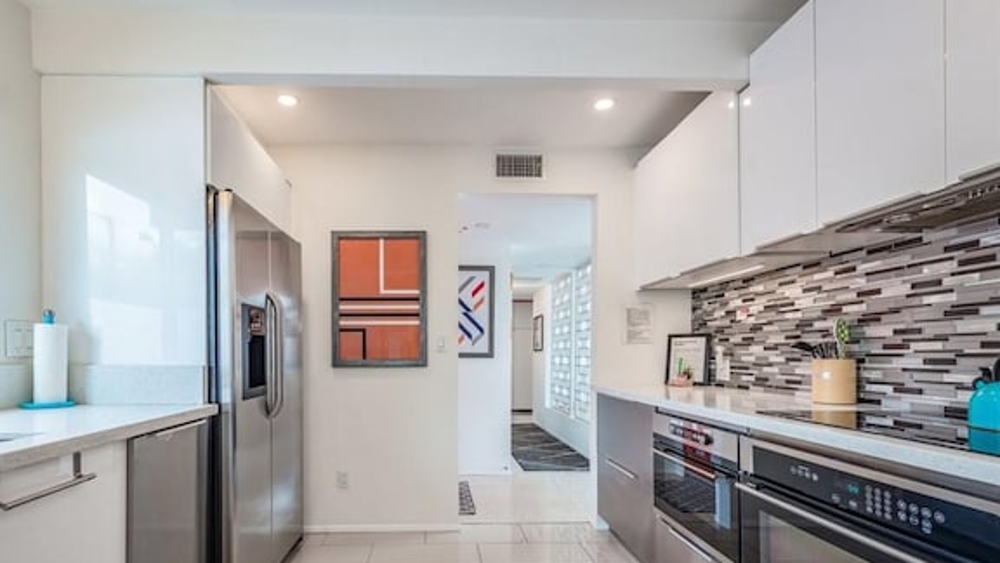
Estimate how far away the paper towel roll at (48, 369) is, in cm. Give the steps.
Edge pixels: (50, 323), (50, 404)
Real size ≈ 30.8 cm
Size in pixels = 404 - 323 = 81 px
Focal length ≈ 520 px
Distance from the camera = focal length · real size / size in pixels = 520 · 30.8 / 81 = 197.7 cm
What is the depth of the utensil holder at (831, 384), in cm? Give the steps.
Edge pixels: (834, 357), (834, 405)
Real size ≈ 18.6 cm
Size in pixels = 405 - 357 = 48 px
Distance from the camera = focal length · real size / size in pixels = 520 · 18.6 / 48 = 201.5 cm
